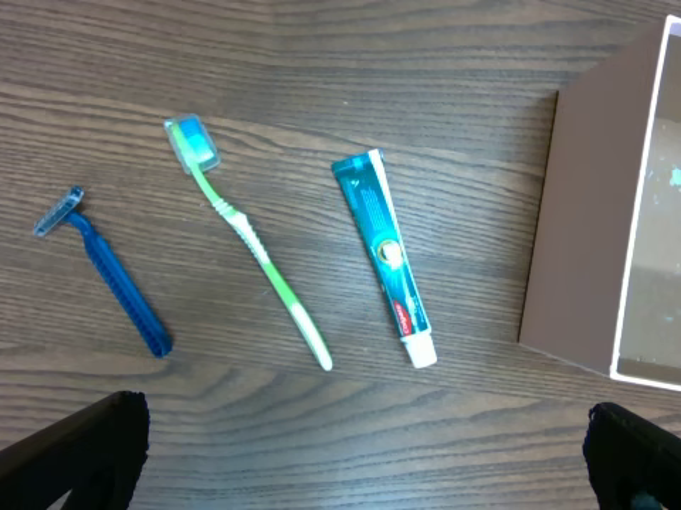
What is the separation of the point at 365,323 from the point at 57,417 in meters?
0.202

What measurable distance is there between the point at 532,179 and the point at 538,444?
18.7 centimetres

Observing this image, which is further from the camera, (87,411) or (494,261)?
(494,261)

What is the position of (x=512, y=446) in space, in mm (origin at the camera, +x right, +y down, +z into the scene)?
(120, 134, 314)

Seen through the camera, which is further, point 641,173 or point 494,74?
point 494,74

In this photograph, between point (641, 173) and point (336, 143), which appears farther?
point (336, 143)

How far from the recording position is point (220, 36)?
0.308 m

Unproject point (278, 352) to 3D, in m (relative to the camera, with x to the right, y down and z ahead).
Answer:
(-0.040, 0.064, 0.305)

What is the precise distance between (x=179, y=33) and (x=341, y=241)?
0.173 metres

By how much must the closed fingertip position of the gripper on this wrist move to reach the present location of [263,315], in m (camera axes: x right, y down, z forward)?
(-0.054, 0.005, 0.210)

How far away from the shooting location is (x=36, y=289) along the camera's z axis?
0.972 feet

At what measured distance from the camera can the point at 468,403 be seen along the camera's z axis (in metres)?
0.312

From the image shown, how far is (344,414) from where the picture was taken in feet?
1.006

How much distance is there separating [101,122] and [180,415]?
7.68 inches

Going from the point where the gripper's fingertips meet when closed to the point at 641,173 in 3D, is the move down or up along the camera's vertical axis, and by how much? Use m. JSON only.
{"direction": "up", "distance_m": 0.074}

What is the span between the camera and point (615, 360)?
0.215 meters

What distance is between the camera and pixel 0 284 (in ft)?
0.968

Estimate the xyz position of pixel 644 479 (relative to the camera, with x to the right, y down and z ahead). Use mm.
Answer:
(51, 37, 73)

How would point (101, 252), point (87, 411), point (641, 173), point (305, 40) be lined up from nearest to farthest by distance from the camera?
point (87, 411)
point (641, 173)
point (101, 252)
point (305, 40)

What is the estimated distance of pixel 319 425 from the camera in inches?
12.02

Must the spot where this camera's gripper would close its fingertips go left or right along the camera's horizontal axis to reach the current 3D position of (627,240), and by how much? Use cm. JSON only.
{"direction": "right", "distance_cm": 13.7}

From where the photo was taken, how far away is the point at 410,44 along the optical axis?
31.7 cm

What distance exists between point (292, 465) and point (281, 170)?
195mm

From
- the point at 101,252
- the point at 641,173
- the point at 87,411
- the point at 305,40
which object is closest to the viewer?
the point at 87,411

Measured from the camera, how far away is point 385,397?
30.9cm

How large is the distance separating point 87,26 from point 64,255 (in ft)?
0.487

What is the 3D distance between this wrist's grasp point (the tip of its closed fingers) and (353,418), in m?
0.225
